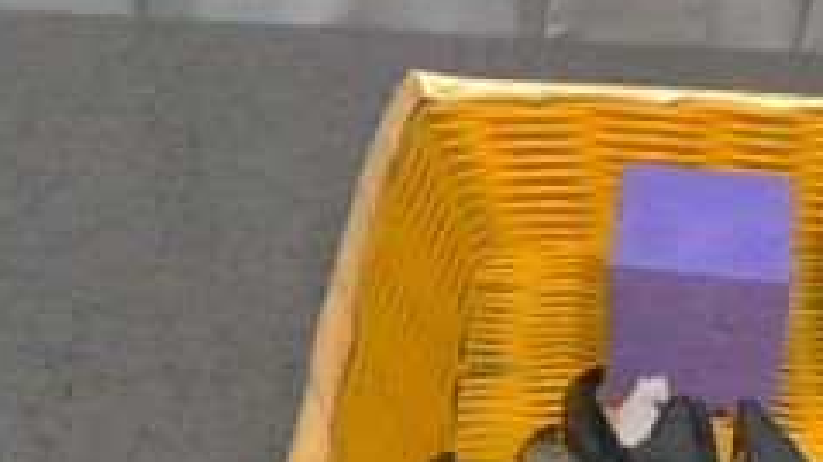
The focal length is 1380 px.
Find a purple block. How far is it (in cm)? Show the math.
Position in the image: (700, 236)
Opposite edges: (609, 280), (787, 296)
Apparent span = √((787 − 609)² + (296 − 280)²) = 179 px
Real span ≈ 5.4 cm
Distance = focal length × real span ÷ apparent span = 1380 × 5.4 ÷ 179 = 41.6 cm
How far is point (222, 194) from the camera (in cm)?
55.0
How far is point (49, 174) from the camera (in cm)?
55.6
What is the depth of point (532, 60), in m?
0.648
